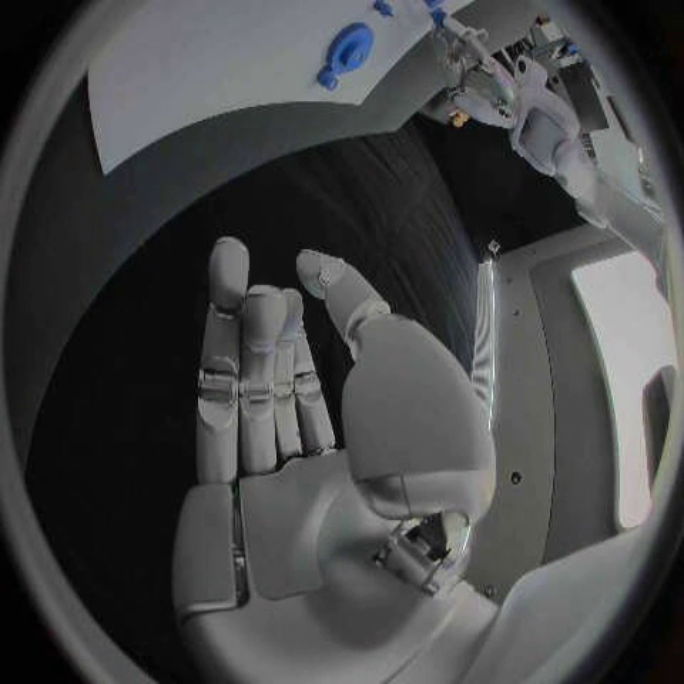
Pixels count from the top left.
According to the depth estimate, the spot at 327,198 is 81 centimetres from the camera.
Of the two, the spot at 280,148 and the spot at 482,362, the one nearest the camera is the spot at 280,148.
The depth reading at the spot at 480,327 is 209 centimetres.
